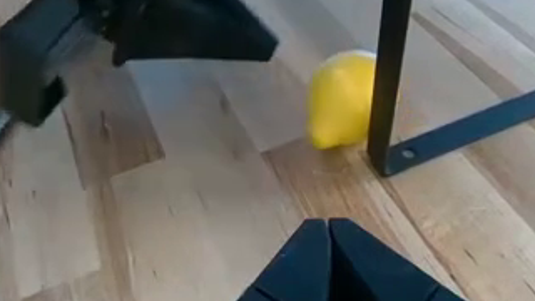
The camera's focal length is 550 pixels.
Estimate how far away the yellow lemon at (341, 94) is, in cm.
26.9
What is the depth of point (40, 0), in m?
0.212
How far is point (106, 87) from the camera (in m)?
0.319
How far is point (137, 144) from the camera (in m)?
0.287
